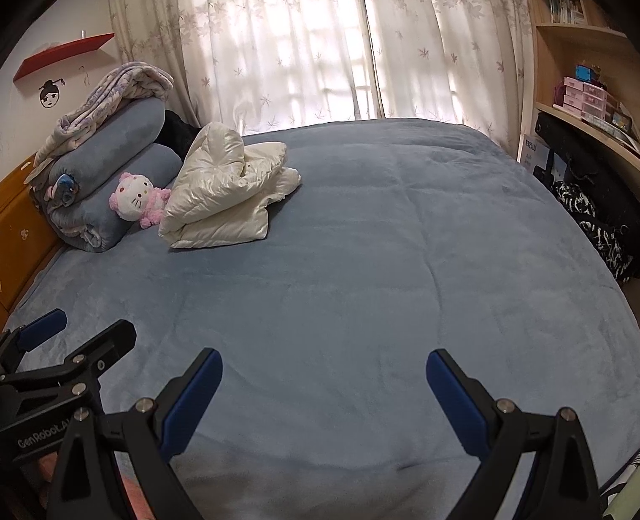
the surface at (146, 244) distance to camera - 64 centimeters
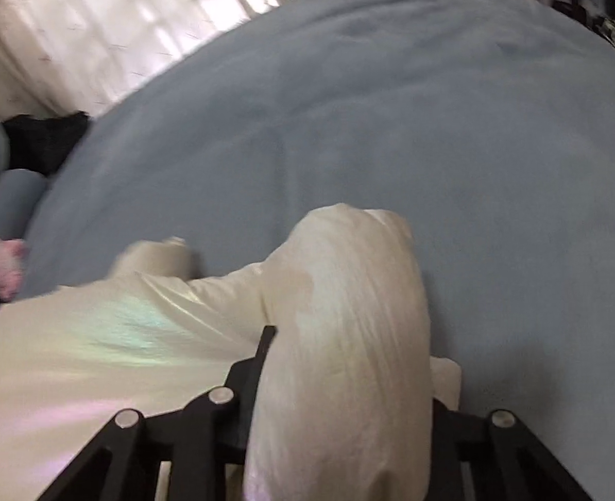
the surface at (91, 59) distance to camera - 88 centimeters
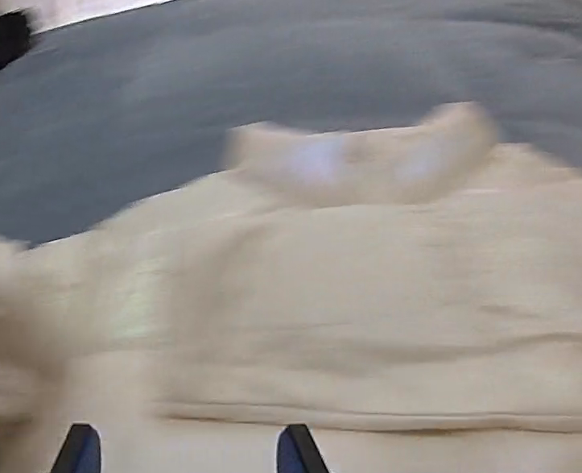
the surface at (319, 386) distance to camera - 26 centimeters
